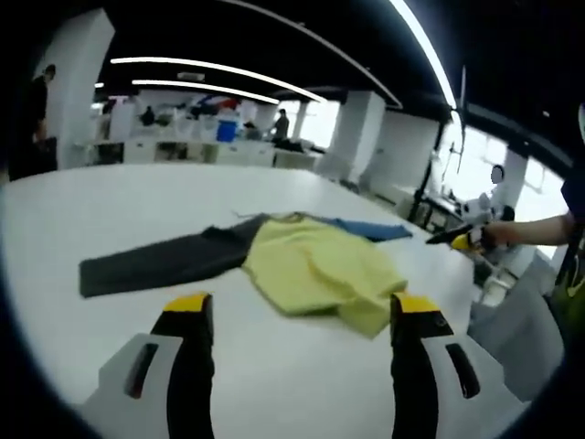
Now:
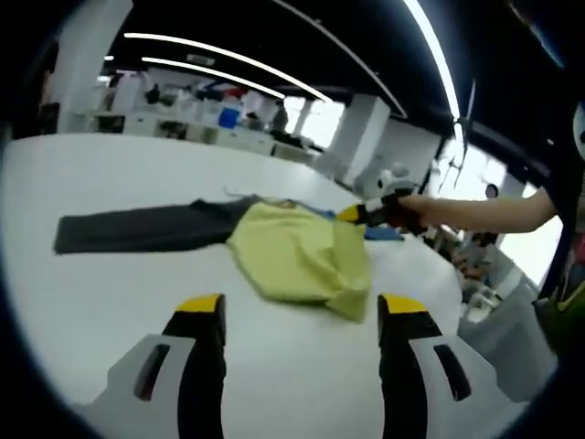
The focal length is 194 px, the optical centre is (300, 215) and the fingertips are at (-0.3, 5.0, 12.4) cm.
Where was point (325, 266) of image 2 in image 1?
[338, 277]
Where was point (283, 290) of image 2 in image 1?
[300, 307]
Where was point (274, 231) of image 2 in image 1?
[286, 248]
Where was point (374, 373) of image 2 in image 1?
[386, 374]
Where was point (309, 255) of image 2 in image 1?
[321, 268]
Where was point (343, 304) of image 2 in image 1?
[359, 315]
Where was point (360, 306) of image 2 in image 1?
[376, 317]
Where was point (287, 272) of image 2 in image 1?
[302, 287]
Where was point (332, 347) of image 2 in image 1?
[349, 357]
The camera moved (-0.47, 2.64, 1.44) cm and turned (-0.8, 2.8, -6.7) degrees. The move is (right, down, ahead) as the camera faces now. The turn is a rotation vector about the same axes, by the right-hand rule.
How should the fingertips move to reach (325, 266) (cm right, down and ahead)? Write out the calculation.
Match in image 1: (338, 277)
Lens distortion: too large to triangulate
Depth: about 28.6 cm
Right of the camera: about 3.9 cm
Down from the camera: about 7.7 cm
From the fingertips = (right, down, depth) - fingertips = (3.9, 7.7, 28.6) - (-0.3, 5.0, 12.4) = (4.2, 2.7, 16.2) cm
Would the fingertips close on that exact spot? no
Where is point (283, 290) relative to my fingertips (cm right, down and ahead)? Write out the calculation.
Match in image 1: (300, 307)
Lens distortion: too large to triangulate
Depth: about 23.6 cm
Right of the camera: about -2.1 cm
Down from the camera: about 9.6 cm
From the fingertips = (right, down, depth) - fingertips = (-2.1, 9.6, 23.6) - (-0.3, 5.0, 12.4) = (-1.8, 4.6, 11.2) cm
Would the fingertips close on that exact spot? no
